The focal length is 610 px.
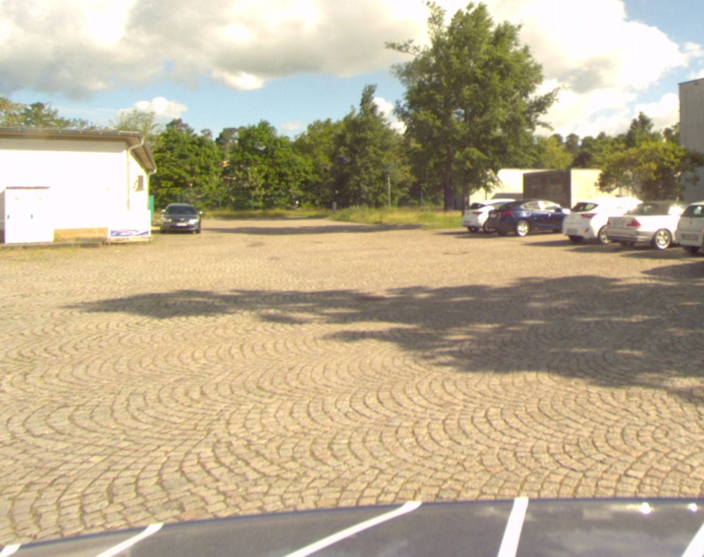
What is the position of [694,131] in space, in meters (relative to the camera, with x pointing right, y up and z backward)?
(18.97, 7.97, -29.74)

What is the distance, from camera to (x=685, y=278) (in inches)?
450

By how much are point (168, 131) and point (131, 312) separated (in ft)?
223

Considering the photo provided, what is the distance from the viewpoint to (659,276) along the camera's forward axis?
12015 millimetres

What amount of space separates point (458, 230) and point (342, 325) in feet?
67.3

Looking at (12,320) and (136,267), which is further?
(136,267)

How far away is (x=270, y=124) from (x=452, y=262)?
215ft

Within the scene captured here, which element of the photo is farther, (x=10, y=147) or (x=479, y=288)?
(x=10, y=147)

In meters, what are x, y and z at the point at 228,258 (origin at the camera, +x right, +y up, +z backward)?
(-3.47, 0.72, -20.86)

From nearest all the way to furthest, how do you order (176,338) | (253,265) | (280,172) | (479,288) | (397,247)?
(176,338) → (479,288) → (253,265) → (397,247) → (280,172)

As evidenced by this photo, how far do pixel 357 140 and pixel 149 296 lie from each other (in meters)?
52.1

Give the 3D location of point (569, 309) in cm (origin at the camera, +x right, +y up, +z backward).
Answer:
(358, -56, -963)

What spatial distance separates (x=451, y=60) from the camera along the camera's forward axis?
2980 cm

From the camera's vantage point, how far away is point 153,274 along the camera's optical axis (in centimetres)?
1695

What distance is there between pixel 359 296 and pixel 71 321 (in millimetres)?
4567

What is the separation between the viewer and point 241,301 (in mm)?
12511

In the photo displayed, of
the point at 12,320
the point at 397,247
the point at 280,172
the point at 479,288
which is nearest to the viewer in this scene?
the point at 12,320

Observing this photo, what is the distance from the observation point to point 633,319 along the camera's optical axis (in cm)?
840

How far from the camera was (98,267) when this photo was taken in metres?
19.3

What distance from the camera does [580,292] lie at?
36.1 feet

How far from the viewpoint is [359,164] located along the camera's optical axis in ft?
209

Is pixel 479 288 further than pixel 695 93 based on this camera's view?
No

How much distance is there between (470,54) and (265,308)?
21419 millimetres
